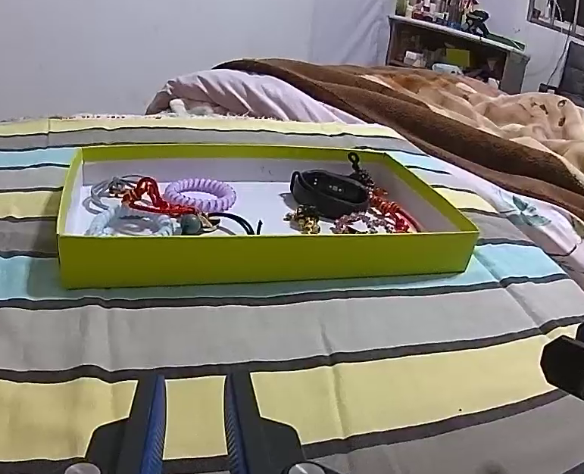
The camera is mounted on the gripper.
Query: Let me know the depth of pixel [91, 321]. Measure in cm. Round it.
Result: around 22 cm
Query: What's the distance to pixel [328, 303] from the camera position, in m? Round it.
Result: around 0.27 m
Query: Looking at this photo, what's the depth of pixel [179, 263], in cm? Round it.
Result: around 25 cm
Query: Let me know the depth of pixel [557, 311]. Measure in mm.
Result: around 306 mm
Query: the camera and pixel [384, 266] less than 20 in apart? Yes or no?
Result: yes
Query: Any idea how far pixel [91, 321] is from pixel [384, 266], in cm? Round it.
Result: around 18 cm
